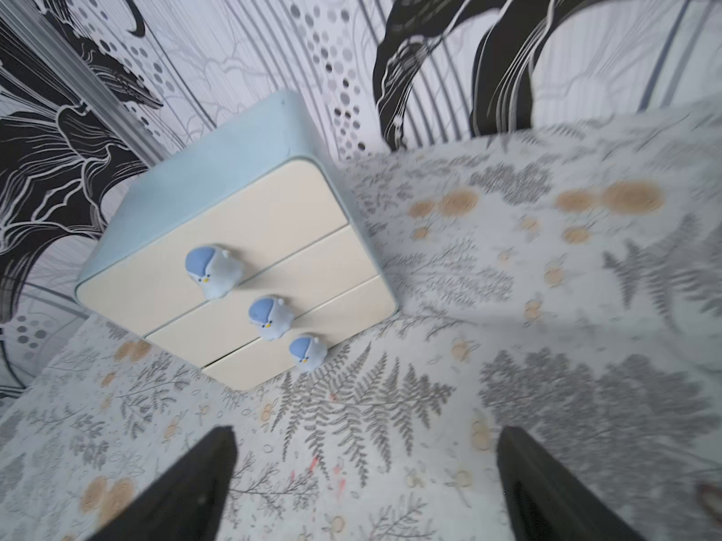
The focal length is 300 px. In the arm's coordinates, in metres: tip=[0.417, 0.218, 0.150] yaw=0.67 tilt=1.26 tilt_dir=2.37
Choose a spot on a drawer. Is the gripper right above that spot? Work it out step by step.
Drawer: at (363, 307)
Going straight down, the gripper lands at: (449, 514)
Gap right in the picture ≈ -0.041 m
Gap up in the picture ≈ 0.128 m
Picture right, in the arm's axes = (cos(yaw), sin(yaw)) = (cos(0.67), sin(0.67)) = (0.784, 0.621)
Picture up, in the arm's axes = (-sin(yaw), cos(yaw)) = (-0.621, 0.784)
Move = gap right * picture right + gap up * picture up = -0.041 * (0.784, 0.621) + 0.128 * (-0.621, 0.784) = (-0.112, 0.075) m
Target = tip + move = (0.417, 0.218) + (-0.112, 0.075) = (0.305, 0.293) m
Length of the move = sqrt((-0.112)^2 + 0.075^2) = 0.135 m
Lined up (within 0.02 m)? 0.135 >= 0.02, so no
